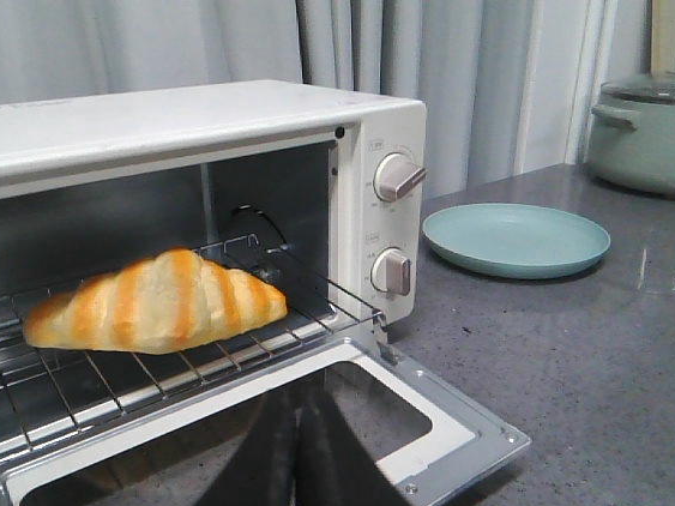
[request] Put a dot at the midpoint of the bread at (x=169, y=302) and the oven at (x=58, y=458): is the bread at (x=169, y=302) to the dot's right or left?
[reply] Right.
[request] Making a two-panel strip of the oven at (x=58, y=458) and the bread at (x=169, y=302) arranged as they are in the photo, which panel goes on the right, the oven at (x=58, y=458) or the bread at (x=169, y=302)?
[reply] The bread.
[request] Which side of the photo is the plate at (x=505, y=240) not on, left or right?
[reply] Left.
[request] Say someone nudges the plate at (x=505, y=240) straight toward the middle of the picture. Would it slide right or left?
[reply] Left.
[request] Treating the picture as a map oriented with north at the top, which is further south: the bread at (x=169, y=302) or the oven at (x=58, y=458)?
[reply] The oven.
